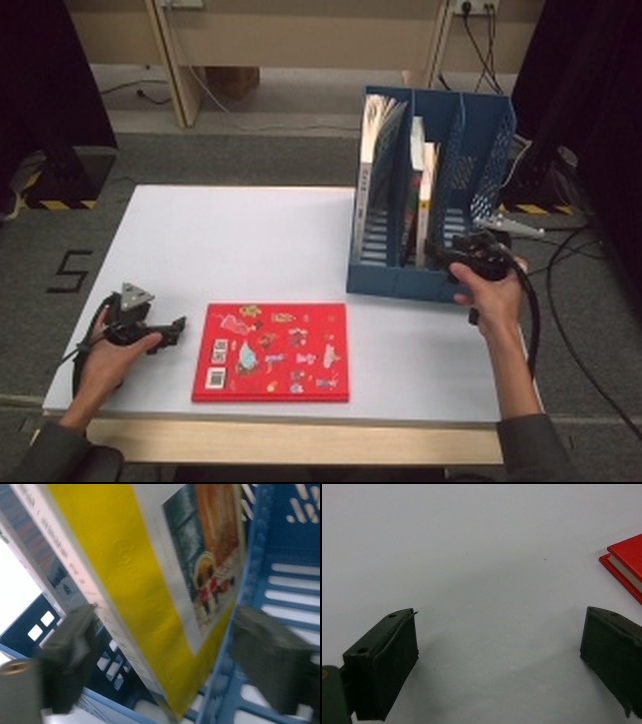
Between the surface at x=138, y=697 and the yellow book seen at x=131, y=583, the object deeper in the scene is the surface at x=138, y=697.
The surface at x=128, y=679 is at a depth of 8.8in.
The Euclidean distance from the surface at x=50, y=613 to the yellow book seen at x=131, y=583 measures 5.5in.
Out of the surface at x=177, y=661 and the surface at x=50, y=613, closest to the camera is the surface at x=177, y=661.
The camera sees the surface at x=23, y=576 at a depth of 15.7in.
